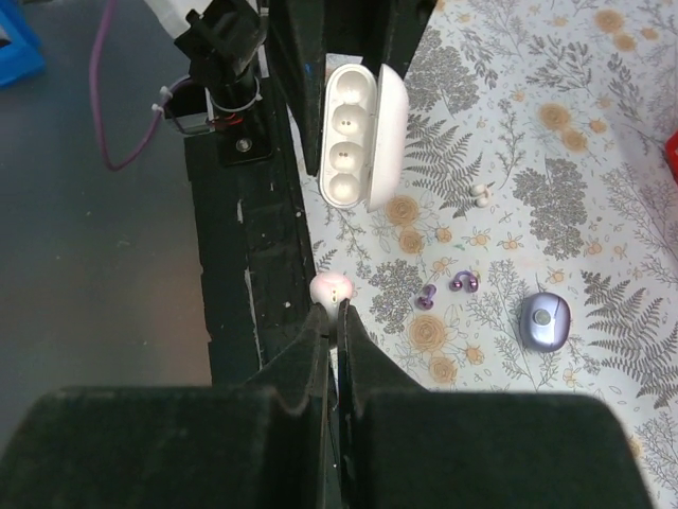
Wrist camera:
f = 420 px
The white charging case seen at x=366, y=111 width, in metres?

~0.038 metres

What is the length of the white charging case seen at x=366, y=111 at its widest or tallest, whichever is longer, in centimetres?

~6.0 centimetres

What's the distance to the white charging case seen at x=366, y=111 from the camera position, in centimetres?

~19.3 centimetres

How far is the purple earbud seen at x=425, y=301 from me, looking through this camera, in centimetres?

~45.0 centimetres

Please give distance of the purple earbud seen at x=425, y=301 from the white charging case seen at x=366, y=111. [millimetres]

~293 millimetres

